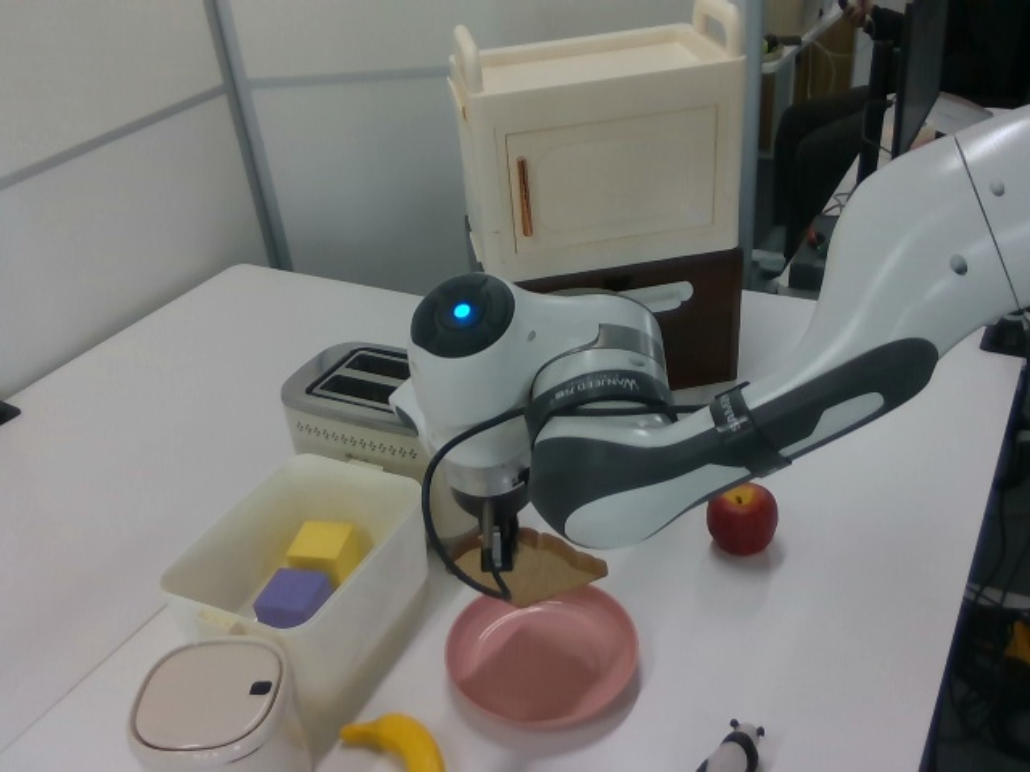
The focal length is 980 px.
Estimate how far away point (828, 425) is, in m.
0.57
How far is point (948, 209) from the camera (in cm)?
53.2
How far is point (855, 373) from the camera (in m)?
0.55
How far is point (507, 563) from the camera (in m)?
0.82
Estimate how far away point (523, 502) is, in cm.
79.6
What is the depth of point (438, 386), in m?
0.64
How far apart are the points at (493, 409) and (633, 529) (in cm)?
12.3
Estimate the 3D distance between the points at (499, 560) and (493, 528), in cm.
2.8
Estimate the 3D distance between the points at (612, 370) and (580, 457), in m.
0.07
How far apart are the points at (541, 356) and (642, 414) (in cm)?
7.9
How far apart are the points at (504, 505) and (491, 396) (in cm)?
16.6
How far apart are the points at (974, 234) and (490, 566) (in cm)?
45.9
